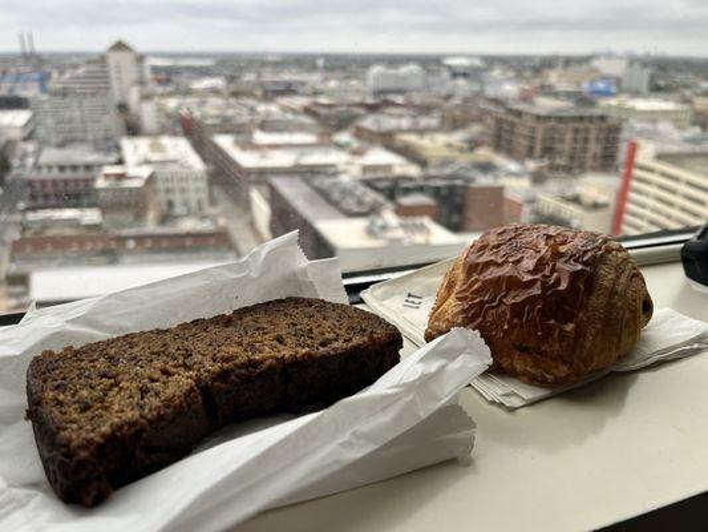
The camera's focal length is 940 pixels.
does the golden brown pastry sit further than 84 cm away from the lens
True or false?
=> false
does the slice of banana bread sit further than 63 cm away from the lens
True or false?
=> false
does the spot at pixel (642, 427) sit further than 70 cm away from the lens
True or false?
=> false
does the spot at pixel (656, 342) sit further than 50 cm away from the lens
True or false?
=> false
